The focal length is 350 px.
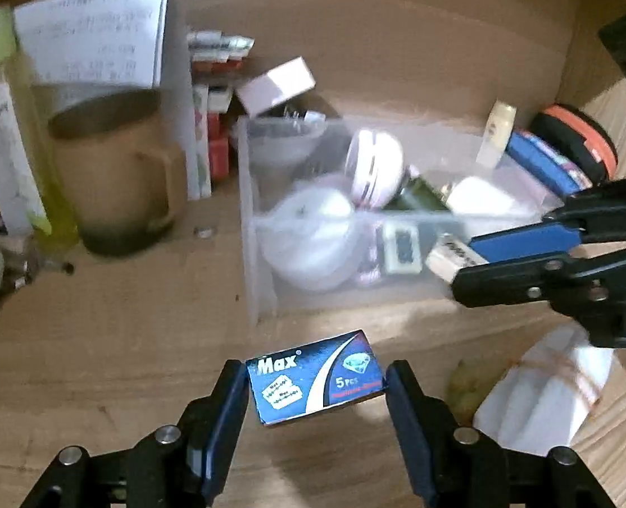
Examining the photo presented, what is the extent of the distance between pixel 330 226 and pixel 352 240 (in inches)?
0.69

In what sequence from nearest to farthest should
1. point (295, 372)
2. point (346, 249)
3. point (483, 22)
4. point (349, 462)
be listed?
1. point (295, 372)
2. point (349, 462)
3. point (346, 249)
4. point (483, 22)

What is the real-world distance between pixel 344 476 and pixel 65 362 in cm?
17.8

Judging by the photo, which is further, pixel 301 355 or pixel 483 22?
pixel 483 22

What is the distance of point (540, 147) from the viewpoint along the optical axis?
0.387 meters

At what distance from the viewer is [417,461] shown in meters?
0.072

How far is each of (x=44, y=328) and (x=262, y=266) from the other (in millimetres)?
166

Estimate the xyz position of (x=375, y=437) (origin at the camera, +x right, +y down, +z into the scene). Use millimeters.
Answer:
(32, 94, 158)

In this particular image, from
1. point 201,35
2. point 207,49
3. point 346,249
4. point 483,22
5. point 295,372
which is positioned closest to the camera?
point 295,372

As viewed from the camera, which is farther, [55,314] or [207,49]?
[207,49]

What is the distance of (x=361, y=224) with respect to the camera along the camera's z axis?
176 millimetres

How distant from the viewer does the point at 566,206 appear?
141mm

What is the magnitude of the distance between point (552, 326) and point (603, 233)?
13.4 centimetres

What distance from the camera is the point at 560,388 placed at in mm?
109

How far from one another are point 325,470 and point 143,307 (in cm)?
15.3

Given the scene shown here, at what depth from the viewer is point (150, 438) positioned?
68 mm

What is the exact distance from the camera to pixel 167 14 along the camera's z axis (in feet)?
0.574

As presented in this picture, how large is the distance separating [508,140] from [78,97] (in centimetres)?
50.6

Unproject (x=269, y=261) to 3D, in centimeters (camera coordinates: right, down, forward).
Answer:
(-2.3, 0.4, 18.1)

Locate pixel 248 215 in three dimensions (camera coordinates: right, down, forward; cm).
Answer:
(-3.1, -1.9, 16.3)

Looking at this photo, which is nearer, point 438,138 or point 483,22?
point 438,138

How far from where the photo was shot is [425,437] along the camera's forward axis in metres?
0.073

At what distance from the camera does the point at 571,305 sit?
0.090 m
